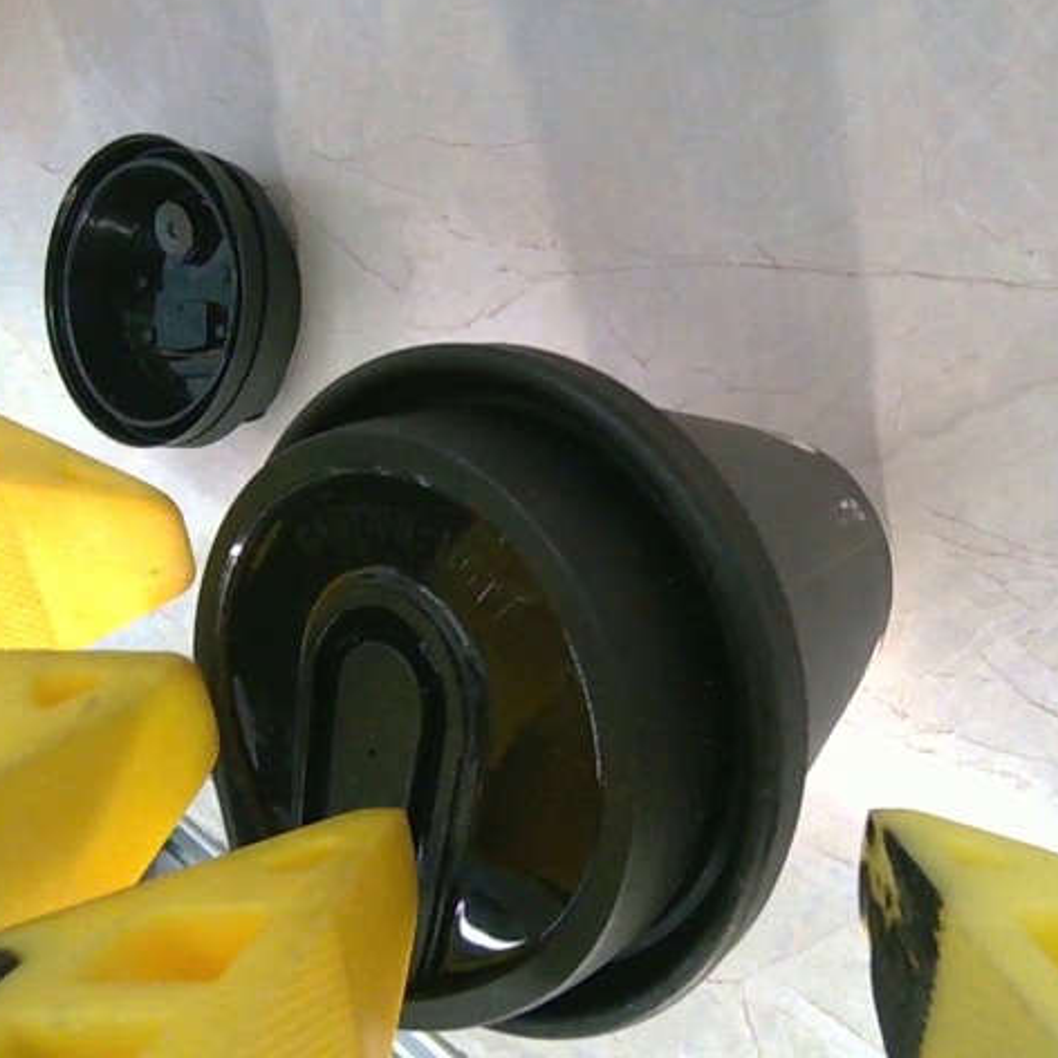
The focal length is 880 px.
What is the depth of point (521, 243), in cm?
23.0
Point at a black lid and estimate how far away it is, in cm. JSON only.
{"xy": [171, 267], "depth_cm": 27.6}
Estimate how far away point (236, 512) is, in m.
0.11
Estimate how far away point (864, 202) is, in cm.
18.6
